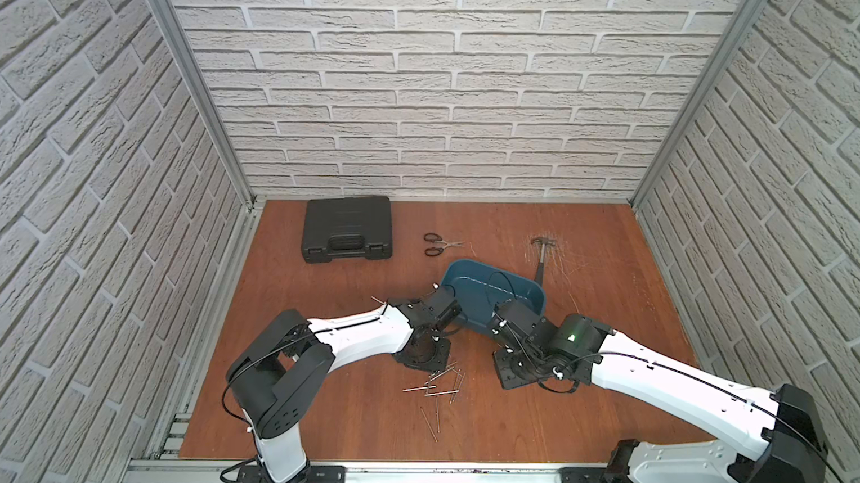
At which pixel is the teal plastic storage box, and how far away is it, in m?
(480, 288), 1.041 m
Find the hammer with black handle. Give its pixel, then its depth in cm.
(544, 243), 112.2 cm
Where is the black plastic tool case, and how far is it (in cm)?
(335, 227), 110.5 cm
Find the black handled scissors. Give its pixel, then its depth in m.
(432, 251), 1.111 m
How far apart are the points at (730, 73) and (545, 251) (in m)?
0.570
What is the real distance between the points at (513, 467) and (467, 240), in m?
0.559
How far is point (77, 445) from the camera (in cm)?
65.8
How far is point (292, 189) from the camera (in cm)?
124.3
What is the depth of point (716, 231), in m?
0.937
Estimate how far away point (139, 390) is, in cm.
80.1
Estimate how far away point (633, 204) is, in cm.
124.8
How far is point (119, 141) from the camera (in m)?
0.731
